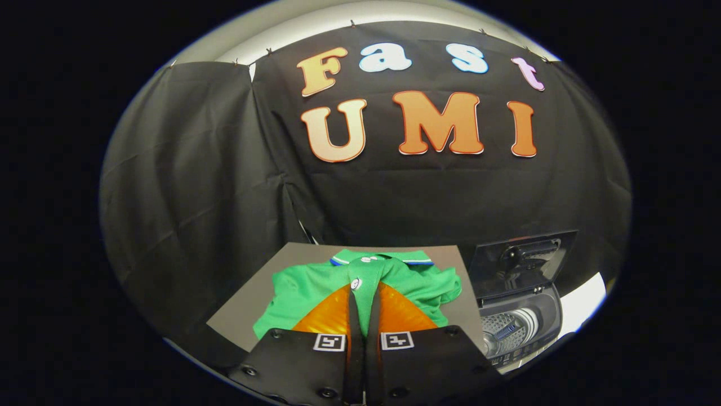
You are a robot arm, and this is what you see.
Prompt: Along the viewing direction, how far away is the small square black-and-white marker @ (329, 341), in millimeters?
Response: 59 millimetres

Prompt: I'm wondering how far the spot at pixel (271, 234) is from the small square black-and-white marker @ (329, 341). [millimeters]
Response: 988 millimetres

Prompt: At what distance from the camera does the spot at pixel (415, 118) appear, in millimeters?
Response: 685 millimetres

